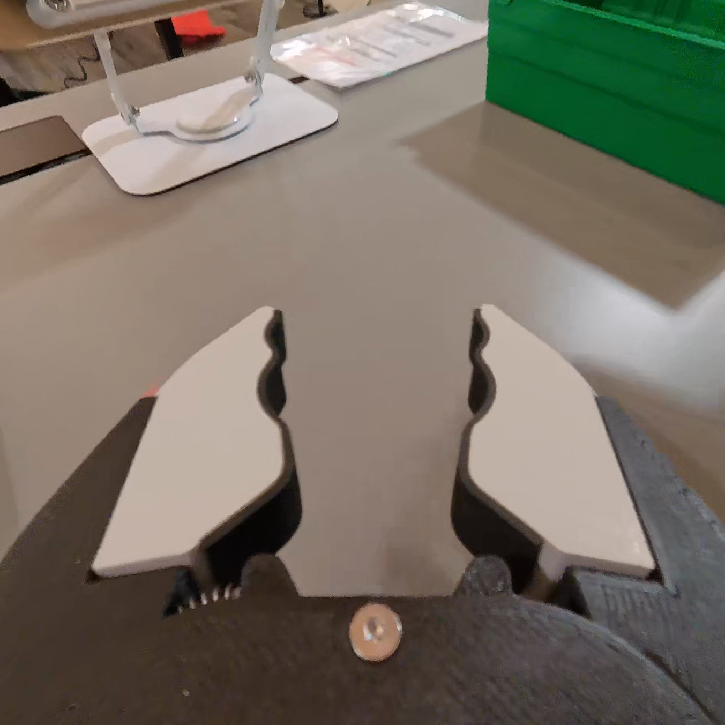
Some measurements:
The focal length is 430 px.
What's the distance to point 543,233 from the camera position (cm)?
31.8 cm, roughly.
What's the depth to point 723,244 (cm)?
It's roughly 29.8 cm from the lens.
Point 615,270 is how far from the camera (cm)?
29.0 cm.
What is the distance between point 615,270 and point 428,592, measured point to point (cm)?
About 24.3 cm, straight-line.
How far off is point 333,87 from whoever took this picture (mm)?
487 mm, roughly.
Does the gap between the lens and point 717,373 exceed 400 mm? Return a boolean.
false
